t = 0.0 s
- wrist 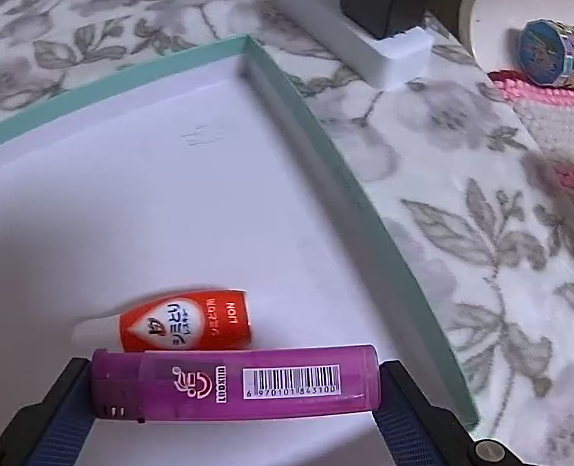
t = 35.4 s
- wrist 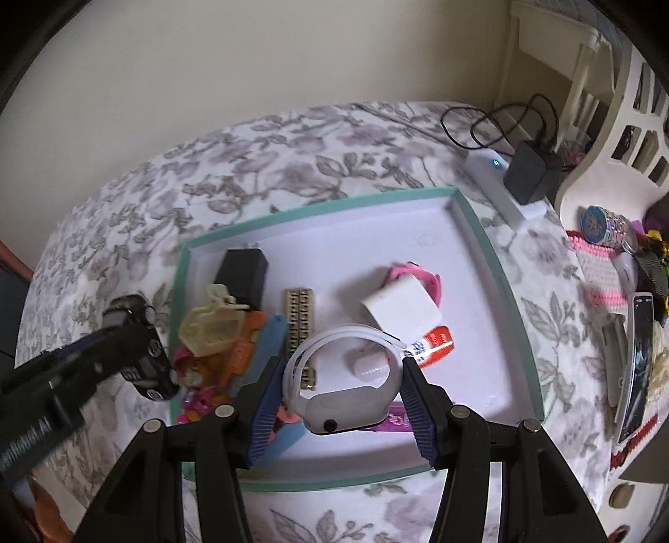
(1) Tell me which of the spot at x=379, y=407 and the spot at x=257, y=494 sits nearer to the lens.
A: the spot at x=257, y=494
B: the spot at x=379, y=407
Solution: B
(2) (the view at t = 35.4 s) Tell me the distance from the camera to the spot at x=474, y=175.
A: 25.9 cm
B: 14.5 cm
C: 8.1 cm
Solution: A
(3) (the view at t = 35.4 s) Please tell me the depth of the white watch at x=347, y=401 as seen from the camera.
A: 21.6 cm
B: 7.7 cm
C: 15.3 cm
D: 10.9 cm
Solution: D
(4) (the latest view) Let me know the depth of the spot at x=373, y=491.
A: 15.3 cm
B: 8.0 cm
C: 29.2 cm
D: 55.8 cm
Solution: A
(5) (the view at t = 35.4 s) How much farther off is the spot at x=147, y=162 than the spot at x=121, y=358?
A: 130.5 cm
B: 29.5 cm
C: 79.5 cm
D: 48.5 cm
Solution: B
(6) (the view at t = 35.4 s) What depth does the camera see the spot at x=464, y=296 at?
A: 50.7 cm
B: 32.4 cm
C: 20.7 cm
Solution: C
